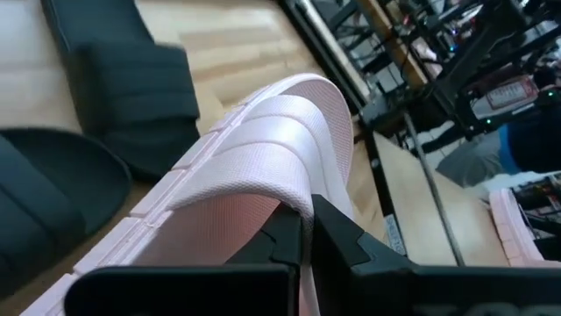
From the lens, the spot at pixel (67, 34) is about 24 cm away.
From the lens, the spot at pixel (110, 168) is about 22 cm away.
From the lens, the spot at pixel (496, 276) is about 3 cm away.
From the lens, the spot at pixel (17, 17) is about 25 cm away.
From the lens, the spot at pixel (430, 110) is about 56 cm away.
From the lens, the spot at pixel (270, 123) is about 14 cm away.
